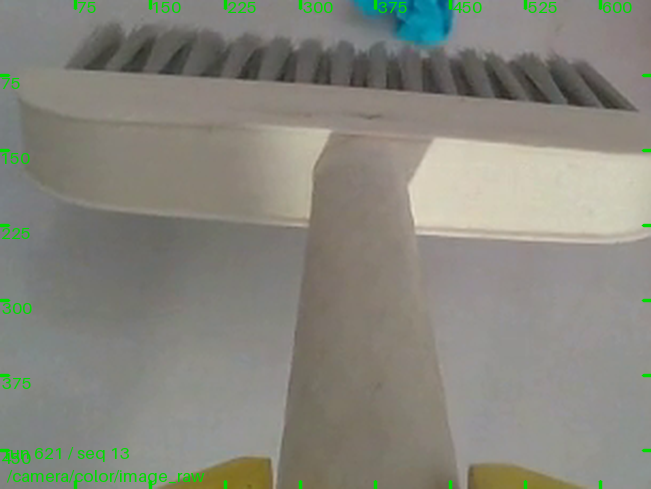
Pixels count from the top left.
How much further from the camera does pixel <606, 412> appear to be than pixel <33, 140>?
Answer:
0.165m.
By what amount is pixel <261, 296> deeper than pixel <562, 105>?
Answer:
0.125m.
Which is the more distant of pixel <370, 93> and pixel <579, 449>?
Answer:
Pixel <579, 449>.
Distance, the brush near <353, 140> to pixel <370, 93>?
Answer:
0.017m.
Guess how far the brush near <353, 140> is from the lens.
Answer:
0.170m.
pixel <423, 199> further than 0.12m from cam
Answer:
Yep.
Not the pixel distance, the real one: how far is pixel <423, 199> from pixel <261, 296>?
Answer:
0.144m.
